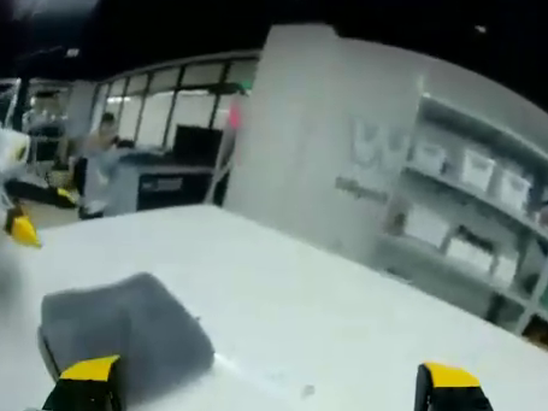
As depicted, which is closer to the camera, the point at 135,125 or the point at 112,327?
the point at 112,327

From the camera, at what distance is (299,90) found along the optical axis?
3.089 metres

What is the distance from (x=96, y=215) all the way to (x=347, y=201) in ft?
8.865

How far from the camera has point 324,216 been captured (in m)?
2.980

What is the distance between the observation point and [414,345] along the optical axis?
0.424 meters

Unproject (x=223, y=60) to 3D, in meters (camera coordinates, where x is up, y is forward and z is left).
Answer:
(2.650, 4.031, 0.860)

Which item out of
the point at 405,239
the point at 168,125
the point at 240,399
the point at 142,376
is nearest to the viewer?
the point at 142,376

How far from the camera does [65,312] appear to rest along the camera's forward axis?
211 millimetres

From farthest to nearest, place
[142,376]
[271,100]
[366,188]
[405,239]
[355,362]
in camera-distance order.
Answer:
[271,100]
[366,188]
[405,239]
[355,362]
[142,376]

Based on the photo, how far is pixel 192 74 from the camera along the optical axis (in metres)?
4.335

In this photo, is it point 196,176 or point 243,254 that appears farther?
point 196,176

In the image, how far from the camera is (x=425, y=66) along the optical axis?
2.306 metres

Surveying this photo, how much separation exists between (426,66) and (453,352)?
10.128ft

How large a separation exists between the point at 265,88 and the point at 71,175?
2.965 metres

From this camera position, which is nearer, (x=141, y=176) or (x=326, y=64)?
(x=141, y=176)

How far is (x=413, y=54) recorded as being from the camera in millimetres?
2350

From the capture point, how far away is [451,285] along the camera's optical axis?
2200 mm

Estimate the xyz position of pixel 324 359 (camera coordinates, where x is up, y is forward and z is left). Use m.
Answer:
(-0.240, 0.346, -0.084)

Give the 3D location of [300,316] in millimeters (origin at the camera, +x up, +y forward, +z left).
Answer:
(-210, 455, -53)

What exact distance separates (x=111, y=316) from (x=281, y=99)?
3363 millimetres

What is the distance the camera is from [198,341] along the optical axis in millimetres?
272

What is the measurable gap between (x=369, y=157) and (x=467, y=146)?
1.152 metres

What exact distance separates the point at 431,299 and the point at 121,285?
853 mm
